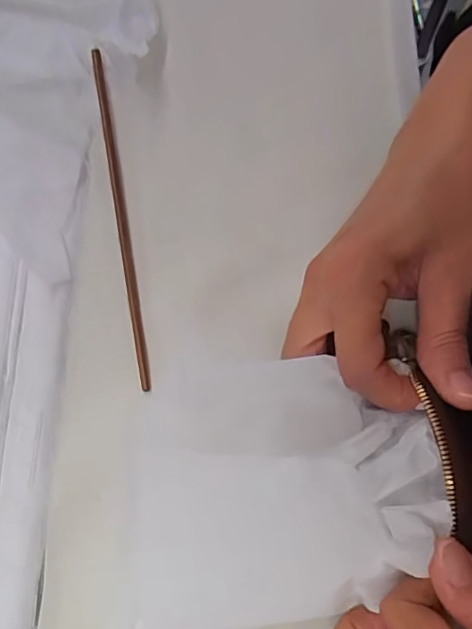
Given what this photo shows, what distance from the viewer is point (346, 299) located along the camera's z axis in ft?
0.74

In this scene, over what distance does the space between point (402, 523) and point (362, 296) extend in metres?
0.09

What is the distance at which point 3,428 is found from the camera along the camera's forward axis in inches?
10.03

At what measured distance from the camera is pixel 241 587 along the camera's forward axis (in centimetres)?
19.6

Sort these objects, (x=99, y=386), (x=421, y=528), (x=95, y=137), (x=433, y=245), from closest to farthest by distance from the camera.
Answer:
(x=421, y=528)
(x=433, y=245)
(x=99, y=386)
(x=95, y=137)

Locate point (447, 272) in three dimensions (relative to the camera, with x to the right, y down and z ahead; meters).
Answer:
(0.087, -0.015, 0.227)

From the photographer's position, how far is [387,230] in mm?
225

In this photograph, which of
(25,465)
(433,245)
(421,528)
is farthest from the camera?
(25,465)

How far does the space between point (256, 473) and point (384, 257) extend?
0.346ft

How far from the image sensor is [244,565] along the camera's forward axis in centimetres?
20.0

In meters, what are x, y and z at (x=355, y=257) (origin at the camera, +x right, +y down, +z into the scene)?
(0.048, -0.021, 0.225)

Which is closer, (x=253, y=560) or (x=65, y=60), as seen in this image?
(x=253, y=560)

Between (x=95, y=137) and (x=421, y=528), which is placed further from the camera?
(x=95, y=137)

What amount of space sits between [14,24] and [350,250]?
1.032ft

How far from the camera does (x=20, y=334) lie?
0.28 metres

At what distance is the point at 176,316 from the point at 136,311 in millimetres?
24

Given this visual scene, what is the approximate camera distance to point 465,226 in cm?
22.7

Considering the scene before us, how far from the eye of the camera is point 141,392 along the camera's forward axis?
0.28 meters

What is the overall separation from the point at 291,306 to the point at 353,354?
0.07 meters

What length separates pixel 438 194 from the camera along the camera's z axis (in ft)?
0.74

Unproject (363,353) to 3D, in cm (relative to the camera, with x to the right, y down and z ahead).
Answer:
(5.4, 1.9, 22.5)

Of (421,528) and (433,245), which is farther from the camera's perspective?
(433,245)

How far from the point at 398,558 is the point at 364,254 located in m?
0.12
